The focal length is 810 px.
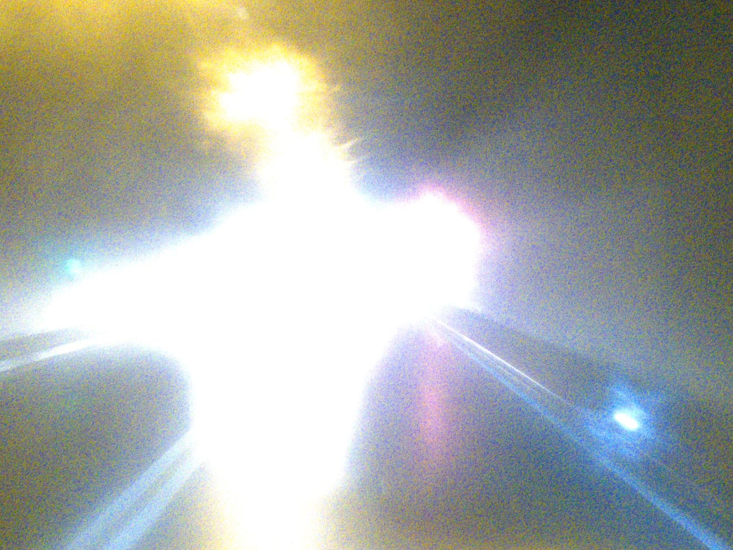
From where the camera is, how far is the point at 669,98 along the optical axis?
31.7ft

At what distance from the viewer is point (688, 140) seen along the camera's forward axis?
30.5 feet

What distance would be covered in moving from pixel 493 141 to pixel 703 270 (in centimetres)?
1142

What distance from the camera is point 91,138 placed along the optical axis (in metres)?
18.9

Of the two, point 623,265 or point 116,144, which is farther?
point 116,144

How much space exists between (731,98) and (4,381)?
970 centimetres

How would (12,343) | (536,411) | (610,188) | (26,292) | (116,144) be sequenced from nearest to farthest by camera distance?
(536,411)
(610,188)
(12,343)
(26,292)
(116,144)

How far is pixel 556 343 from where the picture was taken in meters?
14.6

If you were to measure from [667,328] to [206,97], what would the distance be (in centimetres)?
1223

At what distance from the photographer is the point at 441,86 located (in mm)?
16526

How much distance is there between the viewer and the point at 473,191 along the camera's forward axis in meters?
25.6

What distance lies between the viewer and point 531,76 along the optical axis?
14.7 metres

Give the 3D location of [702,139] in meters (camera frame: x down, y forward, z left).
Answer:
(-1.43, 8.96, -3.73)

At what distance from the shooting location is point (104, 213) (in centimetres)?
2089

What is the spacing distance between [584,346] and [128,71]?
942cm

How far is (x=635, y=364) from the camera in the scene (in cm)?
1078

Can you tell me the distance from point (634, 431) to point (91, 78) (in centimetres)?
1171

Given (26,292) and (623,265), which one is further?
(26,292)

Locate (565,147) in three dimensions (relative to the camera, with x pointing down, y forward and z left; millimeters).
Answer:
(-2137, 14240, -3498)

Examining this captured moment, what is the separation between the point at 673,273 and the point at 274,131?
13896 mm

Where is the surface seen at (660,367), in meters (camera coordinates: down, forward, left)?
(1.08, 9.97, -3.62)

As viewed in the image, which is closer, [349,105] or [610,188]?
[610,188]

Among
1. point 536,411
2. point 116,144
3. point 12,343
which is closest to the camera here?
point 536,411
